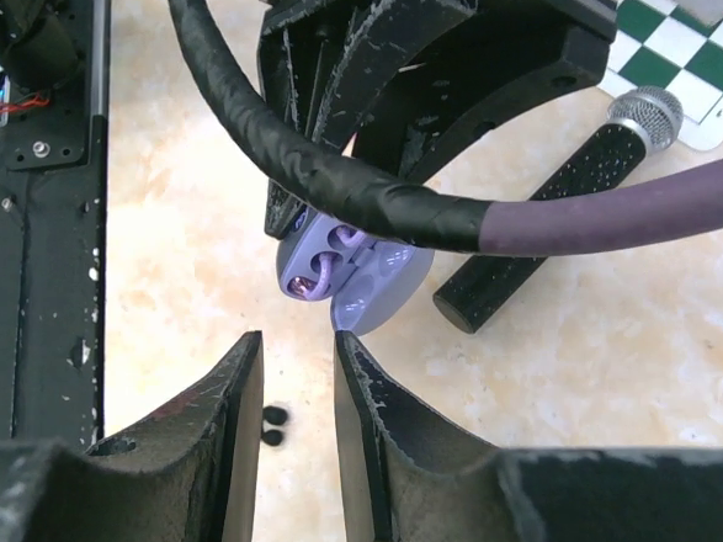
Query: distance camera pixel <201, 211>
Measure in cm. Leave out the unit.
Result: 42
Query: does the camera sit more than 9 centimeters from pixel <485, 93>
True or false?
Result: True
Query: How much distance lies between pixel <49, 105> and pixel <714, 33>, point to point? Measure in cm. Leave out the unit.
Result: 57
Query: whether pixel <49, 105> is farther from the viewer than pixel <267, 481>
True or false?
Result: True
Query: the depth at pixel <707, 72>? Measure in cm. Leave out the unit.
Result: 46
Query: Tell me how far into the scene pixel <91, 93> sits, measured from the camera. Measure in cm. Leave out the unit.
Result: 45
Query: What's the depth to pixel <714, 33>? Measure in cm. Leave out the unit.
Result: 47
